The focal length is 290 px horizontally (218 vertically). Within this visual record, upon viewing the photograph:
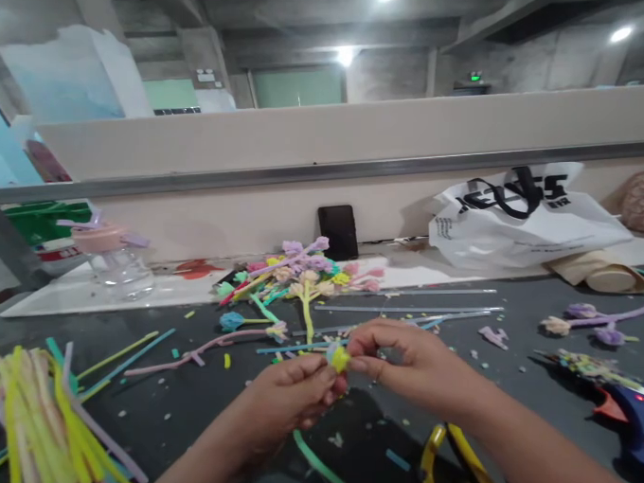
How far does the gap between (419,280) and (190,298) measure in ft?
1.469

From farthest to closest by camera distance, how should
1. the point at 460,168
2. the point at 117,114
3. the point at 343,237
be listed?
the point at 117,114 → the point at 343,237 → the point at 460,168

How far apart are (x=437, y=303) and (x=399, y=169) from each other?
0.342 metres

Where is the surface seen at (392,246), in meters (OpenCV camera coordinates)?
(0.180, 0.017, 0.735)

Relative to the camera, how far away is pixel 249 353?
0.421 meters

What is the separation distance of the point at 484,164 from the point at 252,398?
0.644 metres

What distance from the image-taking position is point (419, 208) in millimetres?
684

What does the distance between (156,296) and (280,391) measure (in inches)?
18.55

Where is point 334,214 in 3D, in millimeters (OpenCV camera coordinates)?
(31, -82, 666)

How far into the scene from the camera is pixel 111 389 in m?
0.381

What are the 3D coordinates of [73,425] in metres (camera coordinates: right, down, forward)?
(-0.261, 0.257, 0.323)

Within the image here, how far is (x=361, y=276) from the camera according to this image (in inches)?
22.17

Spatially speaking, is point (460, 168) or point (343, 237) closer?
point (460, 168)

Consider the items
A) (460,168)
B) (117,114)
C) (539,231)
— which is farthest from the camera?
(117,114)

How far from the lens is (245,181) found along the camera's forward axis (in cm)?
57.6

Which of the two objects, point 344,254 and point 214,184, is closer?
point 214,184

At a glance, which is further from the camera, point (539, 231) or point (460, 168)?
point (460, 168)

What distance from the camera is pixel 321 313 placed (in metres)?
0.493

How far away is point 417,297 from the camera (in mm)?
512

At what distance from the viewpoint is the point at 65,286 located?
67.3 centimetres

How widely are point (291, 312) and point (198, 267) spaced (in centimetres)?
33.1

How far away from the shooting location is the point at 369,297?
52.7 cm

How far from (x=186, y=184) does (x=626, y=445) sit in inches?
28.21
